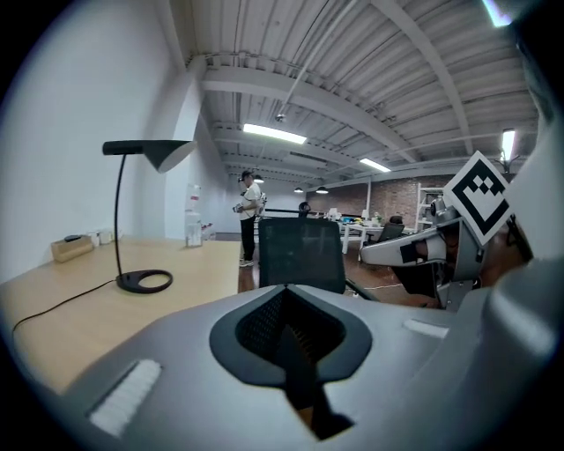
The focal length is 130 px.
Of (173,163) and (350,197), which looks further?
(350,197)

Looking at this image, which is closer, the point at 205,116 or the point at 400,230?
the point at 205,116

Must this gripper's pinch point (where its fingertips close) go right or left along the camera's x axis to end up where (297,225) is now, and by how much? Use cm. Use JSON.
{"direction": "right", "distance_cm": 7.3}

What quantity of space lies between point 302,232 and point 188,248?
2.251 feet

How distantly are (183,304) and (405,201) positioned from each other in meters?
5.371

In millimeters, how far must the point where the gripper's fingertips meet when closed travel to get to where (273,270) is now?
542

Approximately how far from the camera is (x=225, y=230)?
15.560 feet

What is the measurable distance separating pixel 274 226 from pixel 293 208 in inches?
183.94

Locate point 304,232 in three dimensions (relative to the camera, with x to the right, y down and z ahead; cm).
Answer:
(12.0, 5.6, 72.9)

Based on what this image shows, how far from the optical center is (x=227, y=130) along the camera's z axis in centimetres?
285.9

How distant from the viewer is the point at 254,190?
2.042 metres

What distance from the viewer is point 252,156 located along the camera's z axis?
180.06 inches

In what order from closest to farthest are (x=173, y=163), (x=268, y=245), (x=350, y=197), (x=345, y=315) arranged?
(x=345, y=315) < (x=173, y=163) < (x=268, y=245) < (x=350, y=197)

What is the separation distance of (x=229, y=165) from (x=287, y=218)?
16.345ft

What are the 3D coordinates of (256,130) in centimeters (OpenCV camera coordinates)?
(-47.5, -162.2, 206.8)

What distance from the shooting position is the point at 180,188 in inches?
51.09

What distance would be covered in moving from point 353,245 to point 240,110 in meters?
4.748

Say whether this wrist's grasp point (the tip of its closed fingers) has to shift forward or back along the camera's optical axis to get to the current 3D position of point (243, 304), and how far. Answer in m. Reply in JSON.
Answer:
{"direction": "back", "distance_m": 0.033}

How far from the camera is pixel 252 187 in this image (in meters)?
2.032

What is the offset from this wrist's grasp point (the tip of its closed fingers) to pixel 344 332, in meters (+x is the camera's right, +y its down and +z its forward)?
(0.022, 0.000, -0.060)

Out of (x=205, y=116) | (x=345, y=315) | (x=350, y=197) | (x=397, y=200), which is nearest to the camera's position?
(x=345, y=315)

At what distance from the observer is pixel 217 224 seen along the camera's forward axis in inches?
167.10

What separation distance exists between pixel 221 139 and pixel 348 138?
3.256 metres

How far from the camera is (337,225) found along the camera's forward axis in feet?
2.564

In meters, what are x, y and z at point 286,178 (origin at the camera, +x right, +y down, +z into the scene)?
(0.160, -1.742, 5.139)

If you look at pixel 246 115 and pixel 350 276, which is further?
pixel 246 115

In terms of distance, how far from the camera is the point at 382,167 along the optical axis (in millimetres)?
3114
